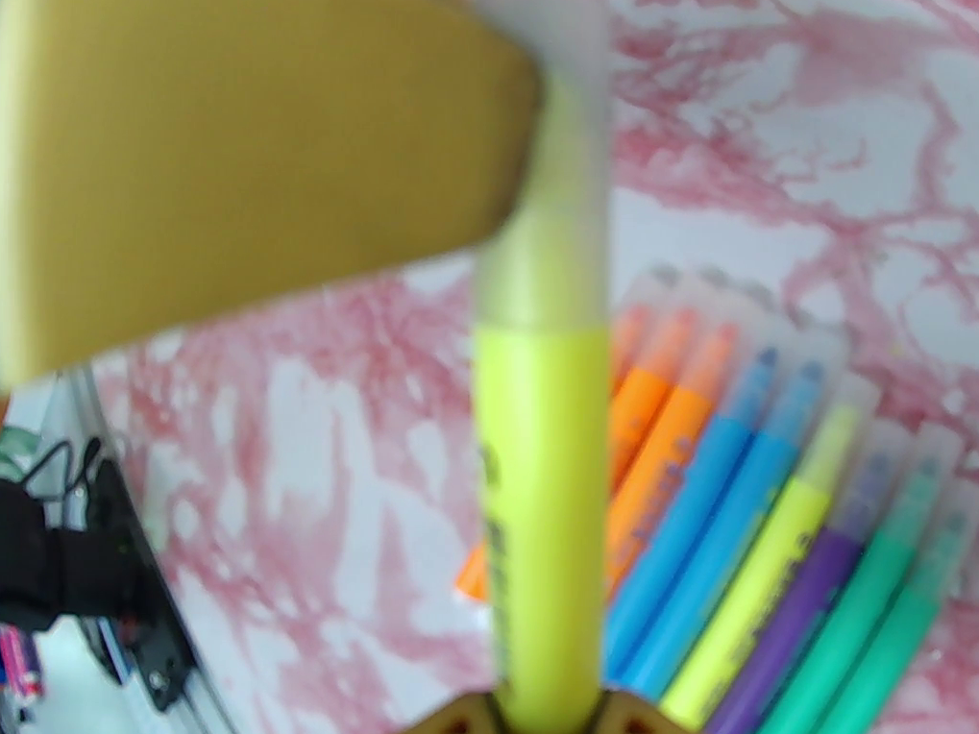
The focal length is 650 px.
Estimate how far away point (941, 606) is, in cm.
15.8
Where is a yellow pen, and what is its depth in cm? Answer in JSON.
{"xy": [541, 289], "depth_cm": 6.1}
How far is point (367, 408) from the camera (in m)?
0.277
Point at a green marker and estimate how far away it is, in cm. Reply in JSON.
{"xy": [836, 648], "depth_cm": 16.1}
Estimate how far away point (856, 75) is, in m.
0.197
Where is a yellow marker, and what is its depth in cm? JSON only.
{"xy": [721, 651], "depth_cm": 17.6}
